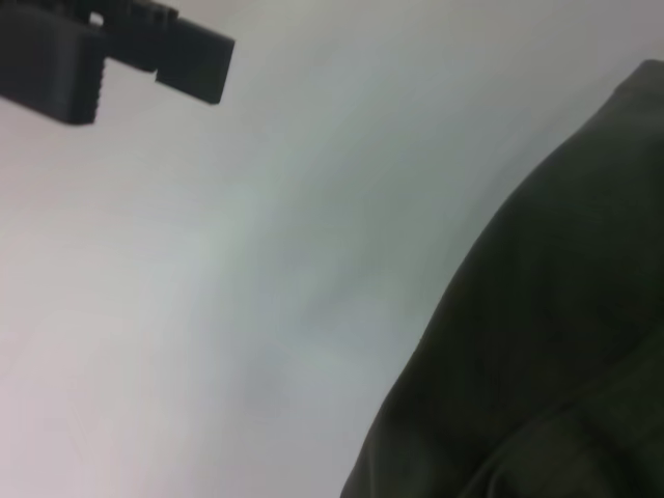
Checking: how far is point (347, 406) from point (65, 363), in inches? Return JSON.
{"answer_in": 7.5}
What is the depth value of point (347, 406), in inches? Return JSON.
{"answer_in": 11.4}
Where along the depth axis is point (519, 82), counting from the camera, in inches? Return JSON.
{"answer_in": 12.2}
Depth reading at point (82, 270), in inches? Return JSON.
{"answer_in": 15.9}
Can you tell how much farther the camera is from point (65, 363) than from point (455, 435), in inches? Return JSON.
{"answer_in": 6.0}
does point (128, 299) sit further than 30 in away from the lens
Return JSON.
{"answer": false}
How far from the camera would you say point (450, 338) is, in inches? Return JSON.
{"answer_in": 9.8}
